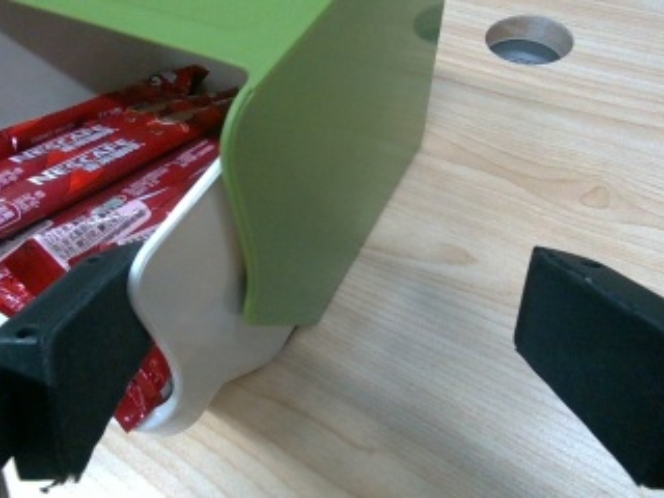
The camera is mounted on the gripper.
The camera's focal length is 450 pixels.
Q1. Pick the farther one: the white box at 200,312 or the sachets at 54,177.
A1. the sachets

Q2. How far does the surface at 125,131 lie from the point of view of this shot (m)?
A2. 0.162 metres

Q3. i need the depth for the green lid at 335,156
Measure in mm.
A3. 139 millimetres

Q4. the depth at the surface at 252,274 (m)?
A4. 0.102 metres

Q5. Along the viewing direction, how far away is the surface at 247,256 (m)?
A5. 0.097 metres

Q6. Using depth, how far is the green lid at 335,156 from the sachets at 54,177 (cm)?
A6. 8.8 centimetres

